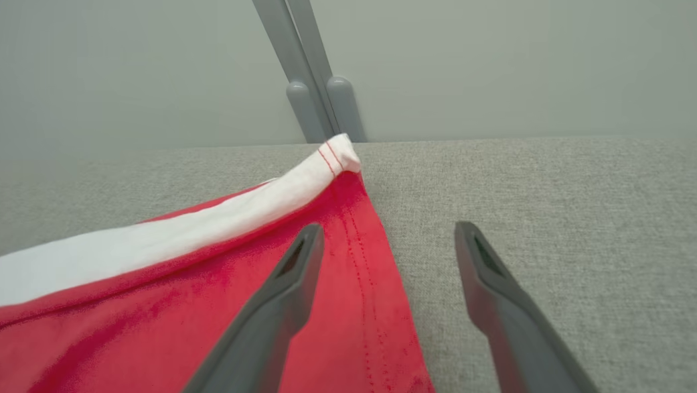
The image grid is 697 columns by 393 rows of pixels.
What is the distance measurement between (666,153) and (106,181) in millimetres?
393

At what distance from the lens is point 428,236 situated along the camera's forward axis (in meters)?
0.167

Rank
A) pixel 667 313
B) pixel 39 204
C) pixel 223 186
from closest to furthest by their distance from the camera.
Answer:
pixel 667 313 → pixel 223 186 → pixel 39 204

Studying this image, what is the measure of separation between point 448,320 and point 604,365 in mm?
58

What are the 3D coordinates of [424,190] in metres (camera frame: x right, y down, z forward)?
(0.045, -0.003, 0.193)

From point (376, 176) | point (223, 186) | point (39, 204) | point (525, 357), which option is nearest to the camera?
point (525, 357)

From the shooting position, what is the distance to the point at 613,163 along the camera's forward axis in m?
0.177

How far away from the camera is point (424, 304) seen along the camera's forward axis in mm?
142

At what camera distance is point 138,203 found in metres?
0.247

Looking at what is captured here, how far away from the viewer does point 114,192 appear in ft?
0.867

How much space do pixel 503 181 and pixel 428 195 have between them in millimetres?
44

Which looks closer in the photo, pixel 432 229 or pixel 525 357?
pixel 525 357

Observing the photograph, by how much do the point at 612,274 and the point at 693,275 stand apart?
3.2cm

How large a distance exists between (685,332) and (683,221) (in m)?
0.059

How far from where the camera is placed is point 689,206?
0.478 feet

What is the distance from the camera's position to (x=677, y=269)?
0.126 m

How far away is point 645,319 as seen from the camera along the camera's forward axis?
11.7 centimetres

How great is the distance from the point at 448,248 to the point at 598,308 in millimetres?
66

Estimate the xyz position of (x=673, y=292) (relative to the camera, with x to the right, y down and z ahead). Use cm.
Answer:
(13.3, 3.9, 12.1)

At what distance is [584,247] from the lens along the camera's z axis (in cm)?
14.3

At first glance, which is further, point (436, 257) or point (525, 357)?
point (436, 257)

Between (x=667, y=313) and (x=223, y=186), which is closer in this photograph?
(x=667, y=313)

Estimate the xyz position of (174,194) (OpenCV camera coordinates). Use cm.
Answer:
(-12.4, -0.1, 24.7)
